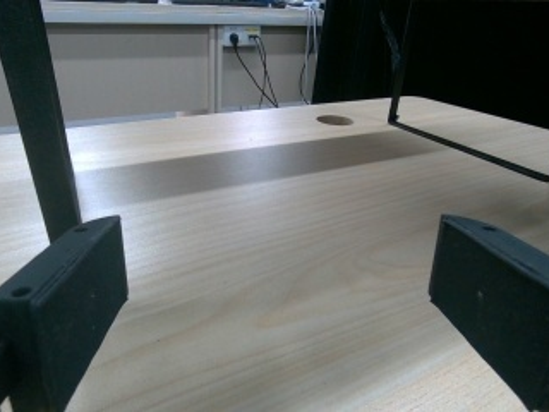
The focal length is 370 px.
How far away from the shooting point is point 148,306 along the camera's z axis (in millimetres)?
138

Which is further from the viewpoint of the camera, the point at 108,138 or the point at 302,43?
the point at 302,43

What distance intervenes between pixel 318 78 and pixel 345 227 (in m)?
1.179

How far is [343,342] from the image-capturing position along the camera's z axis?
0.433 ft

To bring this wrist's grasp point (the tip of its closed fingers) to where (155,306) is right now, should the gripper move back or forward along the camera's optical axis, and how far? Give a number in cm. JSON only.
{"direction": "forward", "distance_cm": 2.5}

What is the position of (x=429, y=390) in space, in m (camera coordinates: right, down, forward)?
(0.048, 0.057, 0.118)

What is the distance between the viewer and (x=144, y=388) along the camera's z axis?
0.357ft

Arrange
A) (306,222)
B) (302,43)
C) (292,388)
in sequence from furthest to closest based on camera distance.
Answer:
(302,43) > (306,222) > (292,388)

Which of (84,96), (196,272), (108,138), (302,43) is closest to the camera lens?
(196,272)

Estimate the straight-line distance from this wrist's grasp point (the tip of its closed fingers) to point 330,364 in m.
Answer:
0.048

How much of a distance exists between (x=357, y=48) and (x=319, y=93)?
19.1cm

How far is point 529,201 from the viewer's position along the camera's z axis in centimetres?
25.0

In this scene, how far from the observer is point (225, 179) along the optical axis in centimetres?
24.3

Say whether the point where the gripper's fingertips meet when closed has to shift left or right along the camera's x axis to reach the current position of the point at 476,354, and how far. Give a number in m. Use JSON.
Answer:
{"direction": "right", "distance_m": 0.067}

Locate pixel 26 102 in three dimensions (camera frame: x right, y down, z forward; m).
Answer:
(-0.068, -0.029, 0.097)

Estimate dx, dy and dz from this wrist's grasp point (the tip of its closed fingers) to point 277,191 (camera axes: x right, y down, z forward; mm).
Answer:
(0, -17, 118)

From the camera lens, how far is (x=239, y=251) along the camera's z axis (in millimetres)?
175

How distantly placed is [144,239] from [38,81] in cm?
9.5

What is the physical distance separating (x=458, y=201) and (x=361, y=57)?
1.067 metres

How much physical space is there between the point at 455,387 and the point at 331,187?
0.142 meters

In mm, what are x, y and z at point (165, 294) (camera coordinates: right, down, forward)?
(-43, 35, 145)

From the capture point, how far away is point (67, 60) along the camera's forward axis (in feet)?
3.503

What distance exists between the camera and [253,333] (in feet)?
0.431

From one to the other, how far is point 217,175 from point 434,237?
5.31 inches

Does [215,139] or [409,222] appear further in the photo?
[215,139]

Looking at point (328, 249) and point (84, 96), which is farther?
point (84, 96)

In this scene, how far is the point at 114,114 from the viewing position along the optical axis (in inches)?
47.24
